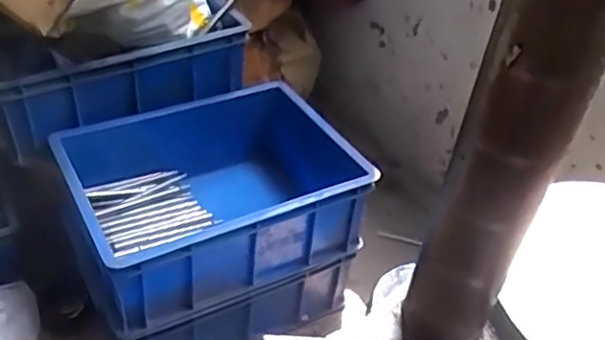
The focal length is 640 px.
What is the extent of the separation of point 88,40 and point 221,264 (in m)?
0.41

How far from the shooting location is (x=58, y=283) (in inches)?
40.14

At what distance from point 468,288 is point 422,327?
5.6cm

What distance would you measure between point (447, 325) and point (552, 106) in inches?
7.32

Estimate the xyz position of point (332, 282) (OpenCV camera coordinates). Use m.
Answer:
(0.046, 0.174, 0.990)

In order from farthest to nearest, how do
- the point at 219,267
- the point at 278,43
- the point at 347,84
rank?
the point at 347,84
the point at 278,43
the point at 219,267

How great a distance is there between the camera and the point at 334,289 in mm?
1000

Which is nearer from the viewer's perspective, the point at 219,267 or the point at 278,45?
the point at 219,267

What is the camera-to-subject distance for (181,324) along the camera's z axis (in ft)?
2.84

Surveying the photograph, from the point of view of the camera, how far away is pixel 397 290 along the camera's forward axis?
541mm

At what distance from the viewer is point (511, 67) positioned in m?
0.36

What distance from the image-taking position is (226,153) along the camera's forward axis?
1.10 m

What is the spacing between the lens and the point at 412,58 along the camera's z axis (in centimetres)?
123.6

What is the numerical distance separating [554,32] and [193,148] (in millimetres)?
792

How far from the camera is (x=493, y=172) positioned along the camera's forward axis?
406mm

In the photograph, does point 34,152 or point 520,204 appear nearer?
point 520,204

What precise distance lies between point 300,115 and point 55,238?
44.7 centimetres

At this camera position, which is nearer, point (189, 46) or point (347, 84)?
point (189, 46)

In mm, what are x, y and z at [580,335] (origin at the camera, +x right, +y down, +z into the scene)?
(245, 147, 575)

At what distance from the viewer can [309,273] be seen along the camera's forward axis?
37.98 inches

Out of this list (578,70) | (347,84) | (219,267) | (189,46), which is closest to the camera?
(578,70)

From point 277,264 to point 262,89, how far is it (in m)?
0.30

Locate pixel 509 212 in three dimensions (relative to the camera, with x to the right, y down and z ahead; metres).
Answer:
(0.134, 0.028, 0.422)
